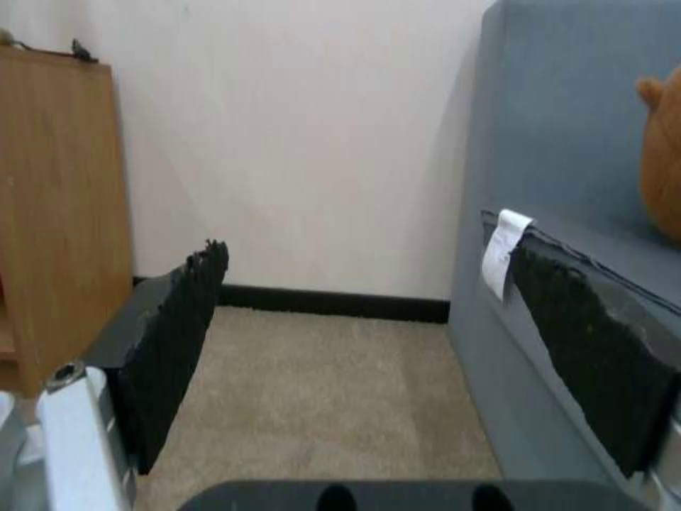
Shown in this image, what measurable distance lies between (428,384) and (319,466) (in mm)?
284

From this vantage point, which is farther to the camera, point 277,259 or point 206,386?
point 277,259

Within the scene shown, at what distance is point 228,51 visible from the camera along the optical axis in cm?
78.4

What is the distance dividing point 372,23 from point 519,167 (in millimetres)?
390

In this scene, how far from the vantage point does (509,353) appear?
50.0 cm

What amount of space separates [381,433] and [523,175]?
44.8 centimetres

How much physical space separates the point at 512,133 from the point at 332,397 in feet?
1.673

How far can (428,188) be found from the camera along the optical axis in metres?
0.842

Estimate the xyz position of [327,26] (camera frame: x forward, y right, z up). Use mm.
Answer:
(767, -30, 382)

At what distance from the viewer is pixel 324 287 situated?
0.902 meters

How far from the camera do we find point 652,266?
1.094ft

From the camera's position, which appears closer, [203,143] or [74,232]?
[74,232]

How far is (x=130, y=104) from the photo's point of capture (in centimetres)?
81.4

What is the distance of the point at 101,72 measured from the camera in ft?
2.452

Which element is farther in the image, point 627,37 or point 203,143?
point 203,143

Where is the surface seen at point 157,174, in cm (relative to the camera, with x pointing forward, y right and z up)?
(84.8, -45.2, 14.9)

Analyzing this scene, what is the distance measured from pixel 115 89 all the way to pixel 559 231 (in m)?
0.922

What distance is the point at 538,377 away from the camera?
413 mm

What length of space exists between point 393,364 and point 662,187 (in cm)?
50.5

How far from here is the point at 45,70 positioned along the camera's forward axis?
0.614m

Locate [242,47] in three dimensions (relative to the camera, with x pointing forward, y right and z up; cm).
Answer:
(78.2, -22.2, 35.5)
